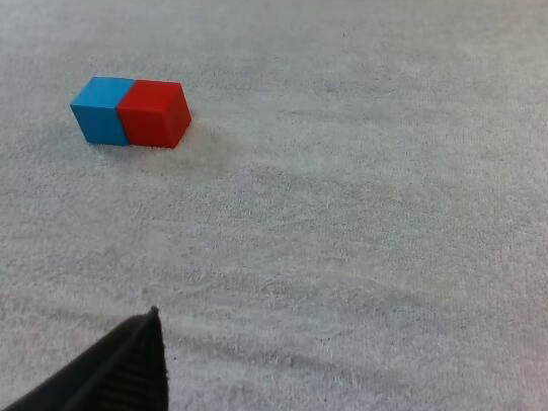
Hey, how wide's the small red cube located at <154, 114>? To grasp the small red cube located at <154, 114>, the gripper must open about 57 mm.
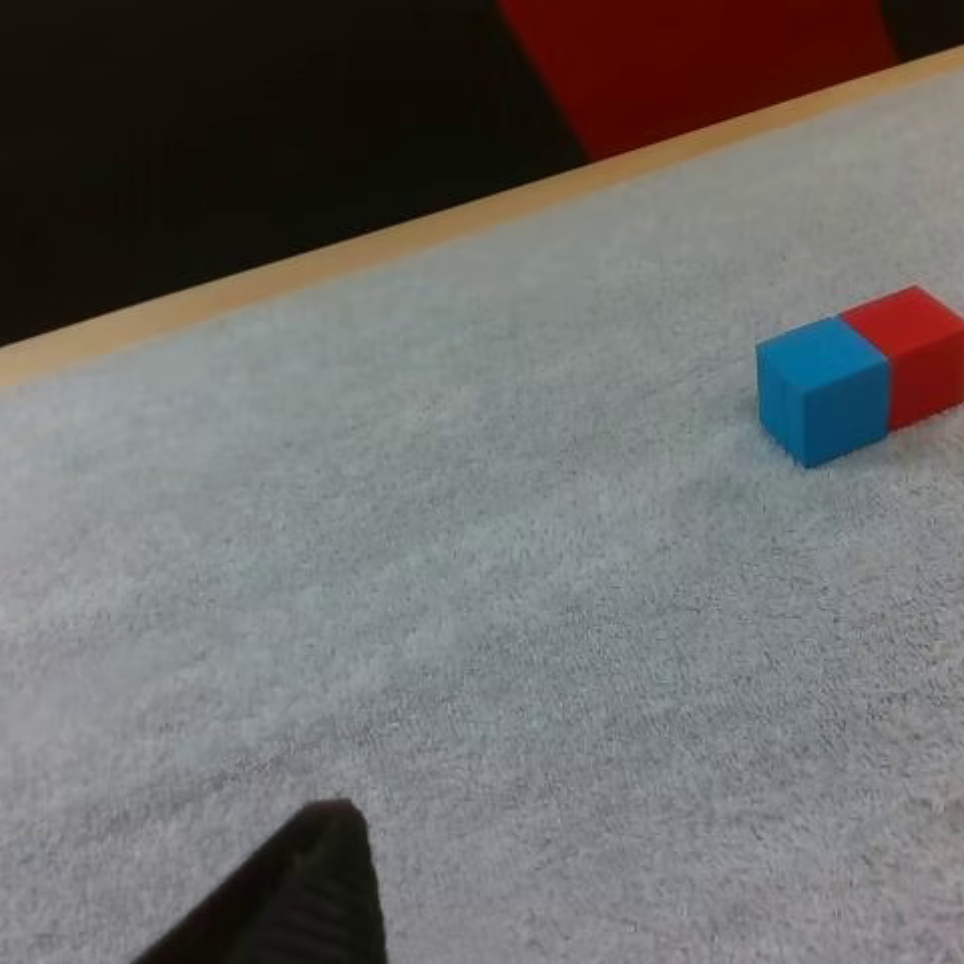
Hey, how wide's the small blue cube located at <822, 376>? To grasp the small blue cube located at <822, 376>, the gripper must open about 55 mm.
